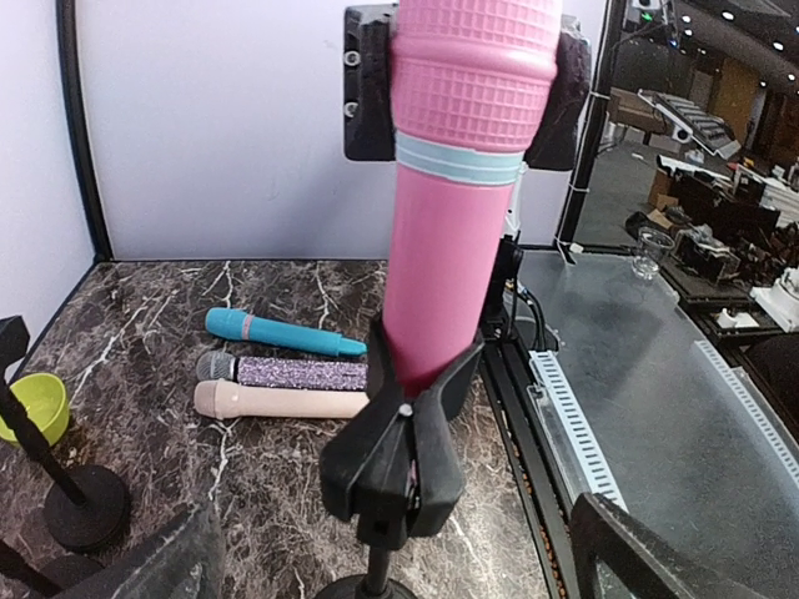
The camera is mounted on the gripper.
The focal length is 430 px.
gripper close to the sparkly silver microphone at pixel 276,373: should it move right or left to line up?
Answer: left
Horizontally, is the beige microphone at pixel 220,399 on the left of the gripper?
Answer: yep
